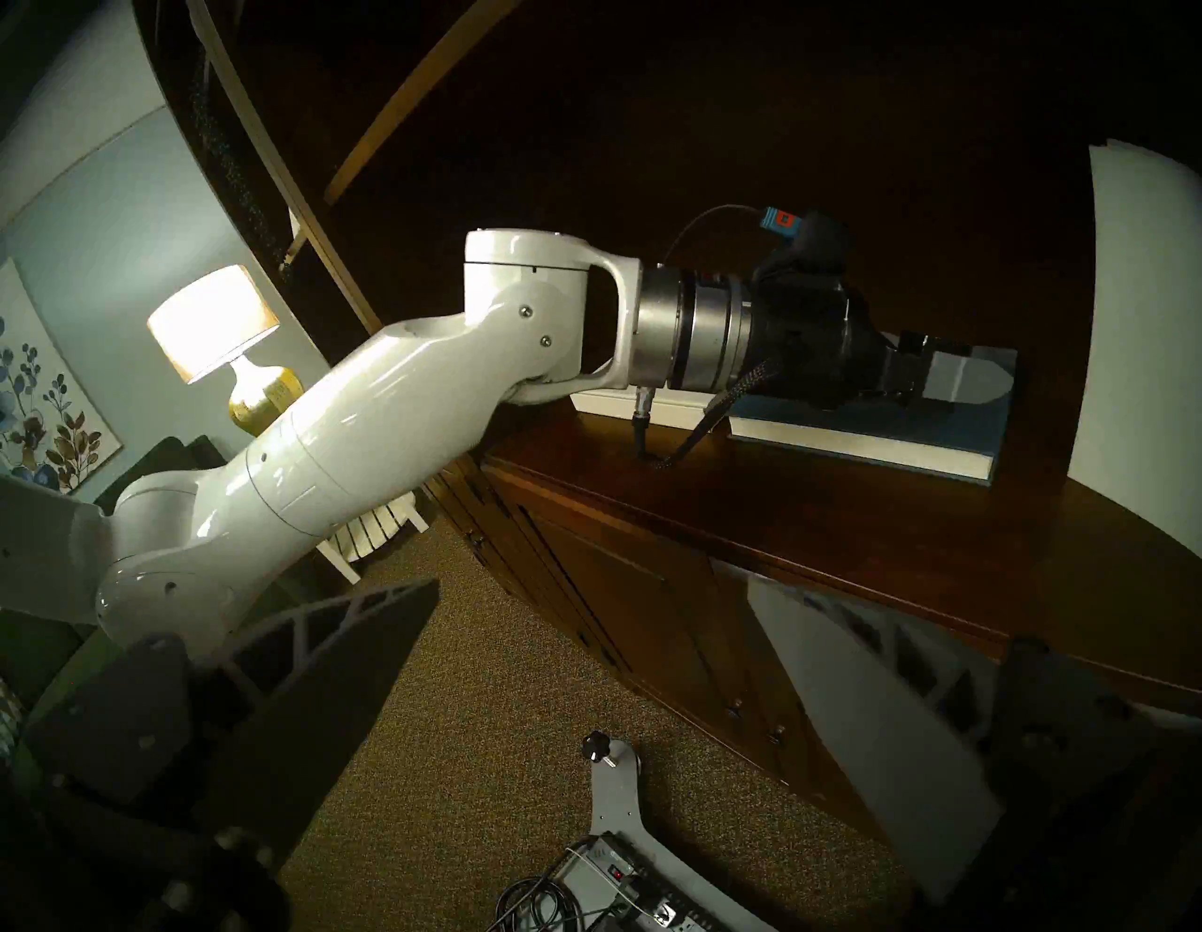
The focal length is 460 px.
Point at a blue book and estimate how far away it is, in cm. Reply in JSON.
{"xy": [945, 438], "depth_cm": 32.2}
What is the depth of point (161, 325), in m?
1.359
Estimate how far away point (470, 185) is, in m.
0.611
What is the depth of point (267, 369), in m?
1.699
